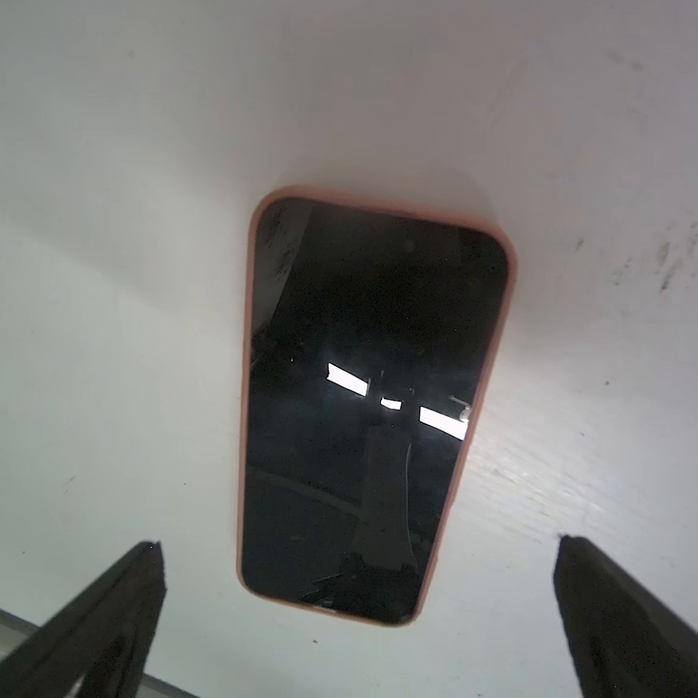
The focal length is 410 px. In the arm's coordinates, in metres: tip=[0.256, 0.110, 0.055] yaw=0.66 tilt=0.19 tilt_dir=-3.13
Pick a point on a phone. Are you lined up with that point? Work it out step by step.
Phone: pixel (369, 401)
Spot straight below the gripper: (379, 446)
Error right in the picture ≈ -0.003 m
Error up in the picture ≈ 0.015 m
Picture right, in the arm's axes = (cos(yaw), sin(yaw)) = (cos(0.66), sin(0.66)) = (0.790, 0.613)
Picture up, in the arm's axes = (-sin(yaw), cos(yaw)) = (-0.613, 0.790)
Move = error right × picture right + error up × picture up = -0.003 × (0.790, 0.613) + 0.015 × (-0.613, 0.790) = (-0.012, 0.010) m
Target = tip + move = (0.256, 0.110) + (-0.012, 0.010) = (0.244, 0.120) m
Length of the move = √((-0.012)² + 0.010²) = 0.016 m
Lined up (within 0.02 m)? 0.016 < 0.02, so yes
